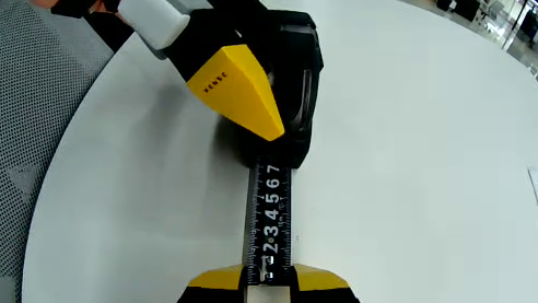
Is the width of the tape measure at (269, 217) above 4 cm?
No
